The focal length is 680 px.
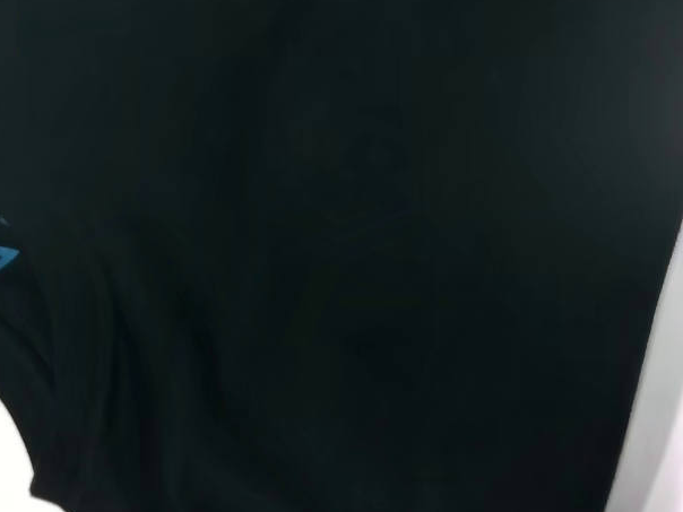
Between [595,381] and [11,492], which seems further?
[11,492]

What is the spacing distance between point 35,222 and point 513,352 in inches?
7.55

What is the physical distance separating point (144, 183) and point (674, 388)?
186mm

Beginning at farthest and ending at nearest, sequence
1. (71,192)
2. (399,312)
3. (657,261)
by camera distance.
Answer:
(71,192) → (399,312) → (657,261)

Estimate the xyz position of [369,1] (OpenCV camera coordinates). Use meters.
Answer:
(0.009, -0.081, 0.220)

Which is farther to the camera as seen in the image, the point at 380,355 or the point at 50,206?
the point at 50,206

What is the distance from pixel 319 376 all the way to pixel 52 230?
12.7 centimetres

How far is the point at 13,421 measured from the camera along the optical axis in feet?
0.894

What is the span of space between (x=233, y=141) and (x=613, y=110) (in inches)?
4.82

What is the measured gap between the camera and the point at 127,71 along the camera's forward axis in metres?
0.260

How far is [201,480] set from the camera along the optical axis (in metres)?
0.235

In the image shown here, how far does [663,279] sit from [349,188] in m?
0.094

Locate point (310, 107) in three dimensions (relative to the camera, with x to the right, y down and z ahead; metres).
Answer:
(-0.010, -0.049, 0.227)

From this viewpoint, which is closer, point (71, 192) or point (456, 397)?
point (456, 397)

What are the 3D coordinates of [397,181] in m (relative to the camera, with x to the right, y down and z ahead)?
(0.017, -0.023, 0.212)

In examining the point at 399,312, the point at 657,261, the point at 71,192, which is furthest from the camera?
the point at 71,192

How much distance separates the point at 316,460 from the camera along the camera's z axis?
0.718ft

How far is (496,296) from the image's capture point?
198mm

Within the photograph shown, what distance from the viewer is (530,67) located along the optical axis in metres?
0.197

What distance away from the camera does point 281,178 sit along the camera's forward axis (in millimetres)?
230

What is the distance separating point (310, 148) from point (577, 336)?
10.1 centimetres

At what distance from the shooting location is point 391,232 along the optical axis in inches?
8.35

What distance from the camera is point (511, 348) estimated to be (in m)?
0.195
